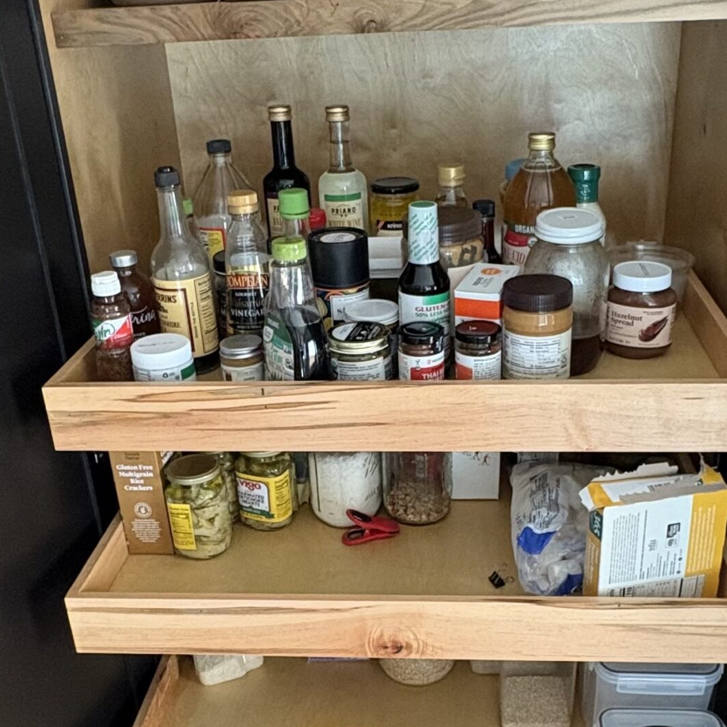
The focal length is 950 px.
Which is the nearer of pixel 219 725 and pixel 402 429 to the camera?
pixel 402 429

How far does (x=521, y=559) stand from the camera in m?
1.04

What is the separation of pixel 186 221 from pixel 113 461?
0.29 m

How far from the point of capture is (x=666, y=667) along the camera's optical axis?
1.19 m

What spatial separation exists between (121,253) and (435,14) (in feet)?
1.33

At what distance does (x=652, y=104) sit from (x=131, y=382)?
732 mm

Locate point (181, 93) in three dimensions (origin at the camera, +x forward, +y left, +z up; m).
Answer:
(1.29, 0.24, 0.36)

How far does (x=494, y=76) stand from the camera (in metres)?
1.21

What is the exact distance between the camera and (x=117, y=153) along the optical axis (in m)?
1.15

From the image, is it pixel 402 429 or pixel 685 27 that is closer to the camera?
pixel 402 429

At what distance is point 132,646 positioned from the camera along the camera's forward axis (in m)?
1.02

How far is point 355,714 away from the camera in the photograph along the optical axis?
51.2 inches

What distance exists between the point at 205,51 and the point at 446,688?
94 cm

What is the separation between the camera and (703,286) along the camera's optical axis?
1123 mm

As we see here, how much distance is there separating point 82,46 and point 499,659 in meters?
0.80

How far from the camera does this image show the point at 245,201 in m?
1.01

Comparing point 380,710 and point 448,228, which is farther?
point 380,710

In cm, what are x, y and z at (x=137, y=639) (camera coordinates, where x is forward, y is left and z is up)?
(102, 25, -30)

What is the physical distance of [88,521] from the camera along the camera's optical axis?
1.17 metres

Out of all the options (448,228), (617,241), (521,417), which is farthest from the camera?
(617,241)

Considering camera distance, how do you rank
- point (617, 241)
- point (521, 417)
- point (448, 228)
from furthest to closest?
point (617, 241) → point (448, 228) → point (521, 417)

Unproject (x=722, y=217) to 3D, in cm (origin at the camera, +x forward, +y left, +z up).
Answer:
(107, -40, 16)

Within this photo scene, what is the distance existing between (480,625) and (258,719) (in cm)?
47
